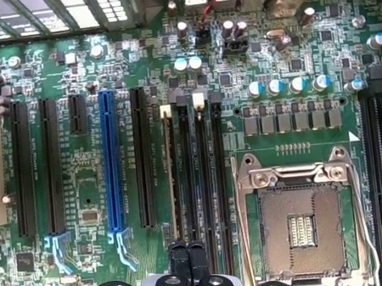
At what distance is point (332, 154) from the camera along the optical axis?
216 millimetres

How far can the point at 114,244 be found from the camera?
21.2 centimetres

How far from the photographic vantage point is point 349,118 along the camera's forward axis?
0.220 m

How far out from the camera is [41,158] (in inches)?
8.53

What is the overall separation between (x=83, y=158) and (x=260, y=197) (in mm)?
117

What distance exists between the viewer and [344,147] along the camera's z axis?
0.217 metres

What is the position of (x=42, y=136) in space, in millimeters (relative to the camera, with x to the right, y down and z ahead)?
(-96, -5, 208)

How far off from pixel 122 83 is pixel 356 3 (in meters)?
0.159

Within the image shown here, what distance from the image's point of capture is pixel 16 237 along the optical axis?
21.2cm

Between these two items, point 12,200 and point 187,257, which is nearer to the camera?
point 187,257

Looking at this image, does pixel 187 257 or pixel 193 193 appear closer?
pixel 187 257

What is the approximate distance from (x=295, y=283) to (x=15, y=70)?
23.1 centimetres

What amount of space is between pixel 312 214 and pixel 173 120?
4.13 inches

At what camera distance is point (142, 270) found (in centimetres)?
21.1

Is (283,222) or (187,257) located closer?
(187,257)

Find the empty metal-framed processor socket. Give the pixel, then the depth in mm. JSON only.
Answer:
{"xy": [303, 229], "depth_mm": 212}

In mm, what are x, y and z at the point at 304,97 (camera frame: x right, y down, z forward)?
(71, -28, 221)

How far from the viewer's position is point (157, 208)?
0.703 feet
